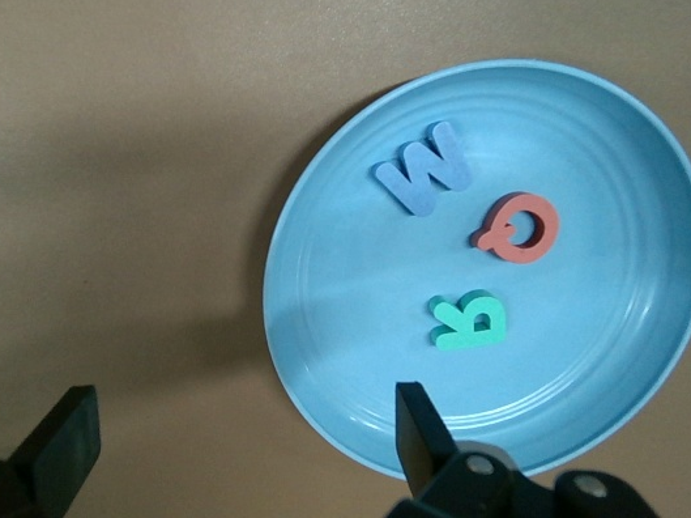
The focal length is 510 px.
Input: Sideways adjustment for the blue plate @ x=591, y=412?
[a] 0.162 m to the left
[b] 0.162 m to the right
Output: [b]
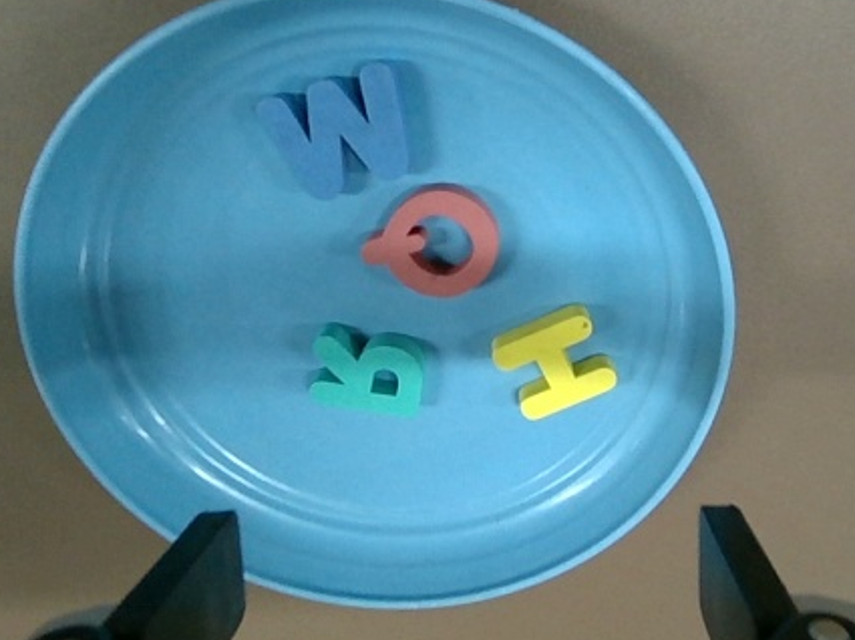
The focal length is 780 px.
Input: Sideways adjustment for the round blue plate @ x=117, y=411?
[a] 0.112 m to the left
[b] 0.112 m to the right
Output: [a]
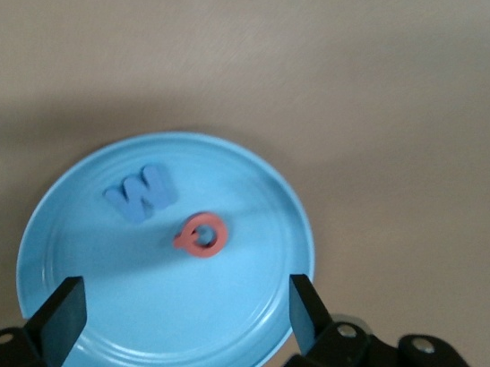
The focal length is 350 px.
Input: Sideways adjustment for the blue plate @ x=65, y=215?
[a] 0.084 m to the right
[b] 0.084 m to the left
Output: [b]
